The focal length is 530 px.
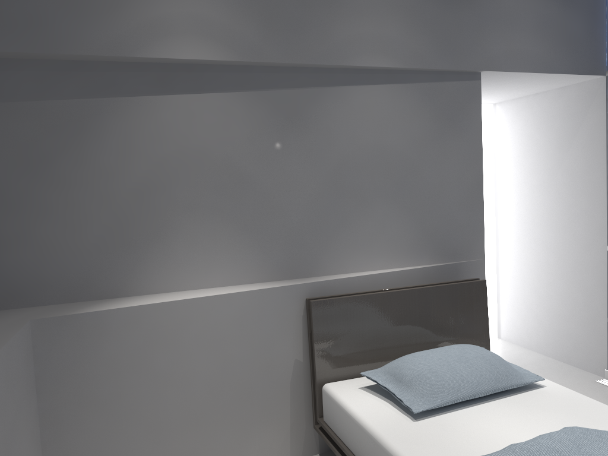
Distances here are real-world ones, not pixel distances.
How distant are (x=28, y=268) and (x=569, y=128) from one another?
348cm

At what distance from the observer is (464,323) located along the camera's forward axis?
2858mm

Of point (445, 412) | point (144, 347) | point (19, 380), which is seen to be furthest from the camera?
point (144, 347)

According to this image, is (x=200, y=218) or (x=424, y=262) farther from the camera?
(x=424, y=262)

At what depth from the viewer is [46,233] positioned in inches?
93.5

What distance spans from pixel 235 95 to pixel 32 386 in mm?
1575

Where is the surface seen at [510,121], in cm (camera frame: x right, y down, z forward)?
(166, -86, 423)

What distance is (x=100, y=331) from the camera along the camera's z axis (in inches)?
88.1

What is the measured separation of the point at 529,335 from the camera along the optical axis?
13.8ft

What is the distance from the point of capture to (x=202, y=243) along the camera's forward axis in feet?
8.55

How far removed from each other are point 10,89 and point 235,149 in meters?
1.02

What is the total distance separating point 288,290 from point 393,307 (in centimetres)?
56

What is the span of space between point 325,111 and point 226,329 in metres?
1.22

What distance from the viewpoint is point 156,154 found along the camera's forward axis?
251 centimetres

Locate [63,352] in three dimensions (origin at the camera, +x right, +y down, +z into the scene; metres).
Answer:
(-1.00, 0.52, 2.18)

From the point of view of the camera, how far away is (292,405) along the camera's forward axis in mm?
2647

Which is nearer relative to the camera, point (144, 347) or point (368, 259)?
point (144, 347)

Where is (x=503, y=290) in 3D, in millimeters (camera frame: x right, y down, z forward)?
(1690, 530, 4454)

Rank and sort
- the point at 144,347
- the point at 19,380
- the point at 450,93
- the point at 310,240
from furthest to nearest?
the point at 450,93 → the point at 310,240 → the point at 144,347 → the point at 19,380

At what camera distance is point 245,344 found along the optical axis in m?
2.52

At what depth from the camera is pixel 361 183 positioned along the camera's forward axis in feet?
9.41

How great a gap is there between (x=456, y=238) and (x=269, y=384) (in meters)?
1.37

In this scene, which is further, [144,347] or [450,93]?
[450,93]
